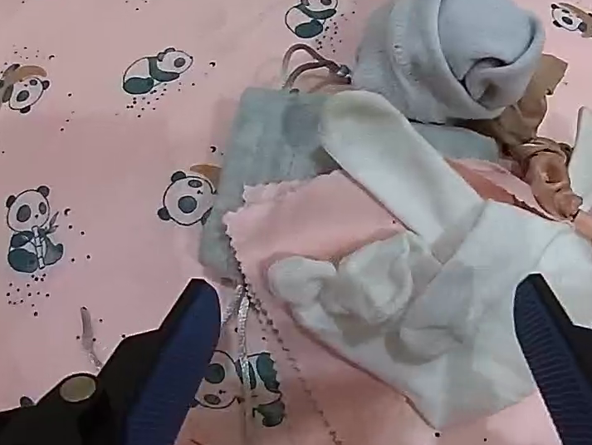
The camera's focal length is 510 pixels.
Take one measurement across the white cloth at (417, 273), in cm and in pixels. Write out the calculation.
Actual size ≈ 6.4 cm
Edge pixels: (356, 364), (474, 191)
Apparent size = √((474 − 356)² + (364 − 191)²) = 209 px
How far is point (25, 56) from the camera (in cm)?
20.4
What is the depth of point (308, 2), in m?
0.246
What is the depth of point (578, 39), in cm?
26.7
